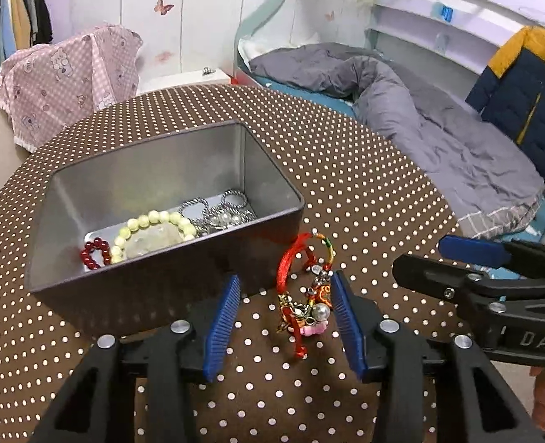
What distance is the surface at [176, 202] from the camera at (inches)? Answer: about 7.7 in
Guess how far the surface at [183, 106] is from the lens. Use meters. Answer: about 0.331 m
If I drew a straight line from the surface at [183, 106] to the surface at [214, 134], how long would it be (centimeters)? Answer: about 21.4 cm
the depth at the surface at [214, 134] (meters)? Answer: about 0.168 m
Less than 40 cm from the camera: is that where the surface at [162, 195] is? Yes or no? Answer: yes
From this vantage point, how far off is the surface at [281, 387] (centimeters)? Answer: about 12.0 cm
